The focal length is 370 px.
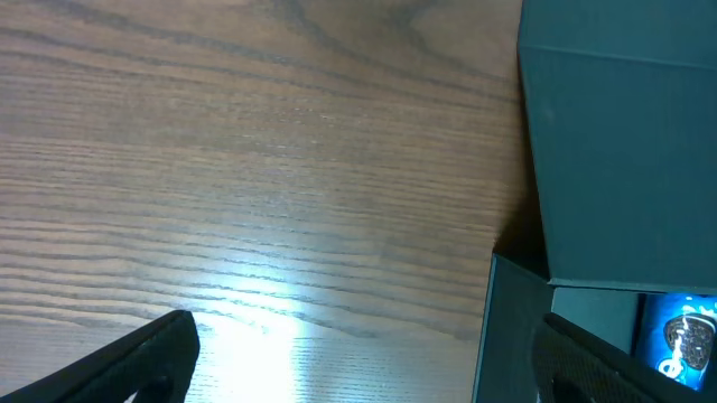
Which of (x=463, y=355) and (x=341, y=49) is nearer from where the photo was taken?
(x=341, y=49)

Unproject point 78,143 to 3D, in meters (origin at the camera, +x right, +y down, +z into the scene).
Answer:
(-0.208, -0.043, 0.265)

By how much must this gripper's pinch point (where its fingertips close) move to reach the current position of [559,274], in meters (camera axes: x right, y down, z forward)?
(0.119, 0.010, 0.120)

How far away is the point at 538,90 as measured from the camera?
270mm

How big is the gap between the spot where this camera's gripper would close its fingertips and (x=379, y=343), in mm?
222

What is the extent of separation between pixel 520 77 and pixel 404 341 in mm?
233

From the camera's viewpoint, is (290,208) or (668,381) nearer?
(668,381)

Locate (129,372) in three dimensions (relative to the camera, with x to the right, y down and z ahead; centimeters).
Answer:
(-4.5, 3.3, 7.0)

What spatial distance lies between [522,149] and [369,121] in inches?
4.95

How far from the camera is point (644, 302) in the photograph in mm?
304

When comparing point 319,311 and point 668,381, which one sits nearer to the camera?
point 668,381

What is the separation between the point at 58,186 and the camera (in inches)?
10.54

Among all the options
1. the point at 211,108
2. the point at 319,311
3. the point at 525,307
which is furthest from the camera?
the point at 319,311

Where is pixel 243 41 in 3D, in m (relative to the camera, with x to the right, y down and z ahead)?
(-0.086, -0.118, 0.266)

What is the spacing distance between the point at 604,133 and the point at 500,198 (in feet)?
0.280

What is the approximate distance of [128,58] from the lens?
261 mm

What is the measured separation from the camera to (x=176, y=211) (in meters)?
0.276

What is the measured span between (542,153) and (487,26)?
110mm

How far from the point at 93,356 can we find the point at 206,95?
0.776ft

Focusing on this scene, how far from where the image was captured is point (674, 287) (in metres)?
0.217

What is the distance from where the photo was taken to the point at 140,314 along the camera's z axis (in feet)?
0.930

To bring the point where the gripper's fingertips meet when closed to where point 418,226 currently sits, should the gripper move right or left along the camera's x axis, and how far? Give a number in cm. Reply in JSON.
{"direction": "right", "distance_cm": 4.7}

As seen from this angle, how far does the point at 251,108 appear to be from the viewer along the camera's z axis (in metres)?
0.272

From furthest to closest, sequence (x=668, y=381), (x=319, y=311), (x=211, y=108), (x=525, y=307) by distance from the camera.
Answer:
(x=319, y=311), (x=211, y=108), (x=525, y=307), (x=668, y=381)

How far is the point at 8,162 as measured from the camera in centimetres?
26.3

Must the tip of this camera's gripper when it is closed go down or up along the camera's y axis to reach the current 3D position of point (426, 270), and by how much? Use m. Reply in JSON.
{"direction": "down", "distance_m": 0.022}

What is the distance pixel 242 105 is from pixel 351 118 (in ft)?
0.268
